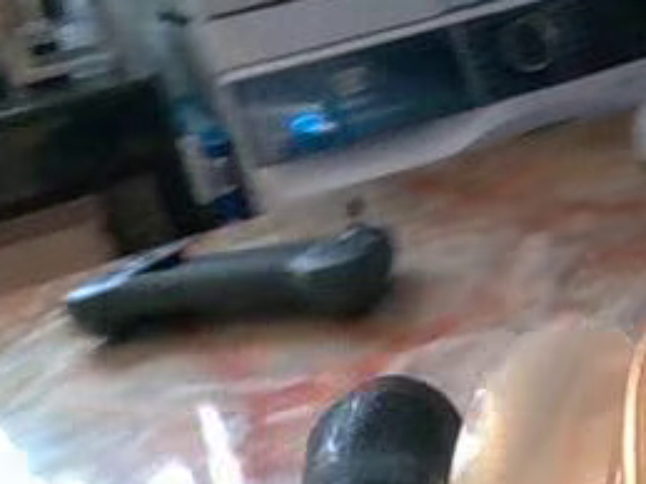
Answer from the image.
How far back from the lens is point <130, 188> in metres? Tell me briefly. It's 1.084 metres away.
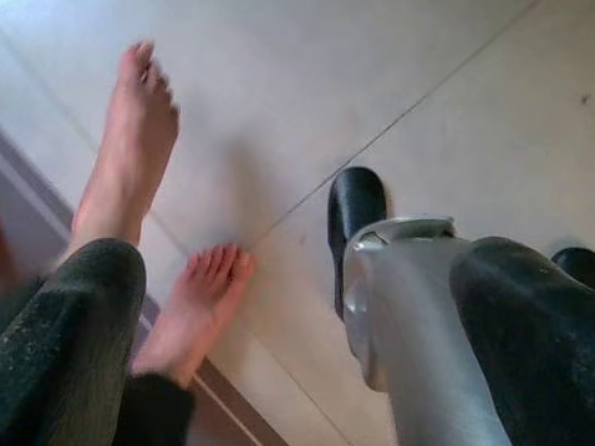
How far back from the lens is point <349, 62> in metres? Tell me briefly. It's 0.612 metres away.
